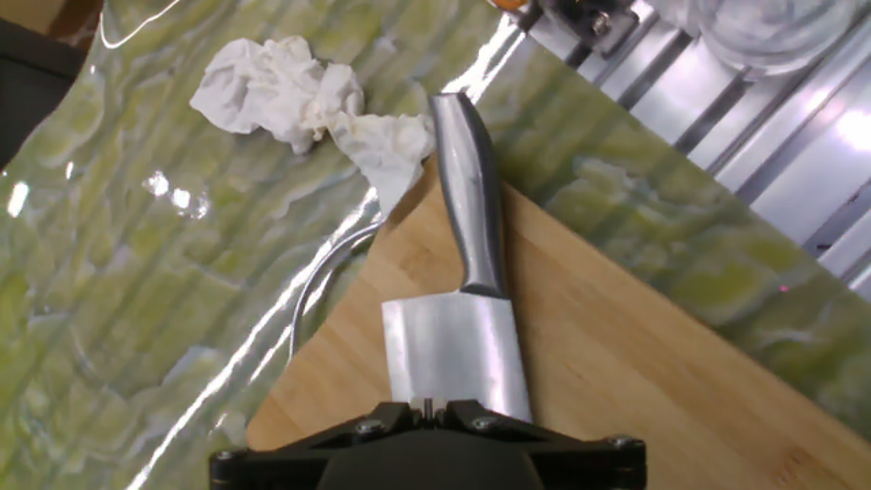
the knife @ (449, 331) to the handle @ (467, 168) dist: 9.1 centimeters.
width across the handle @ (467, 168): 3.0 centimeters.
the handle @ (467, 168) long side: 11.4 centimeters.
